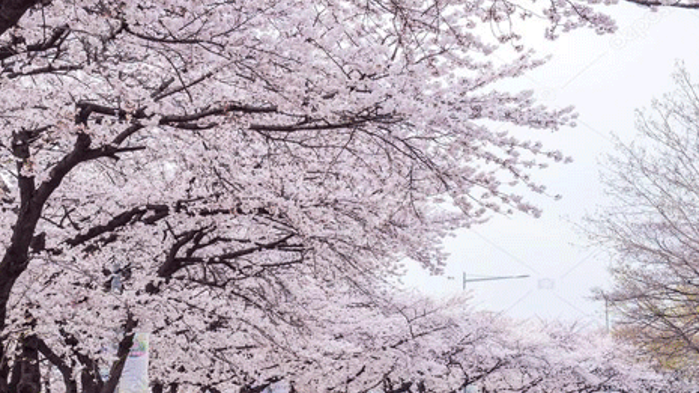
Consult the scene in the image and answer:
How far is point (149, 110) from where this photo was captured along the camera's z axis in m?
11.9

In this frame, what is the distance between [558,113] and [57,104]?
6316 millimetres

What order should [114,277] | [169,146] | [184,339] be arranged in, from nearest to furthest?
[169,146], [114,277], [184,339]

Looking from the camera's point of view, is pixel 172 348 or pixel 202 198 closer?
pixel 202 198

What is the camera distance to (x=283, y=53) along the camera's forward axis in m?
11.5

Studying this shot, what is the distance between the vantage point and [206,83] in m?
13.6

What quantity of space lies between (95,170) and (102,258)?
1.74 m

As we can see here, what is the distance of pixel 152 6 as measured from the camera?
35.3 feet

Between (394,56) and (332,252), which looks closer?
(394,56)

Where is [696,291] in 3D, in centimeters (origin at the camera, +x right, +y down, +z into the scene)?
(1225, 334, 3897)

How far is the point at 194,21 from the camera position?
11.2 m

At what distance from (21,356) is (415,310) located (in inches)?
1210

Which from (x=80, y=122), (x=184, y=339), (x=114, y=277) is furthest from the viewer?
(x=184, y=339)

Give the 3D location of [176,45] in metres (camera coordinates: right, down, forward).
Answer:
(-1.82, -1.58, 11.76)

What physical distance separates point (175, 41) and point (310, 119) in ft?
7.14

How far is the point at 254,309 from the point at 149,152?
9702 mm

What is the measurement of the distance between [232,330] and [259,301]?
13.2 ft

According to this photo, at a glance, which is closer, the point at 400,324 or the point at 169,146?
the point at 169,146

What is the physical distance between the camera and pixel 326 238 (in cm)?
1821

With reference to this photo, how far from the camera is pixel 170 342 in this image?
92.0 feet

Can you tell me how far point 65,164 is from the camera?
1363cm

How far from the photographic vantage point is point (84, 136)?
1383 cm

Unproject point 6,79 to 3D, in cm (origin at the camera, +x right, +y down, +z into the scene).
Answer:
(-430, -147, 1403)
